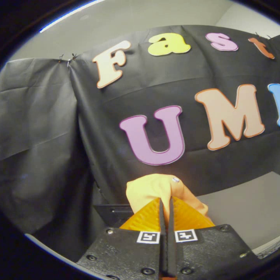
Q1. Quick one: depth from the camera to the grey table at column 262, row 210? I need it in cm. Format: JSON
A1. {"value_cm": 22.9}

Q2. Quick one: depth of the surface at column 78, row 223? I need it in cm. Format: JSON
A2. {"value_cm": 45.5}

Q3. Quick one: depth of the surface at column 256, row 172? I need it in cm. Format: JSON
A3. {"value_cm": 44.3}

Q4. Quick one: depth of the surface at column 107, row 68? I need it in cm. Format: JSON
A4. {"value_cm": 58.2}

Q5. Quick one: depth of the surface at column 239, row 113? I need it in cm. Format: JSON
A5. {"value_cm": 43.2}

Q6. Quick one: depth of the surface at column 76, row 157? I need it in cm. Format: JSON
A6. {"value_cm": 60.2}

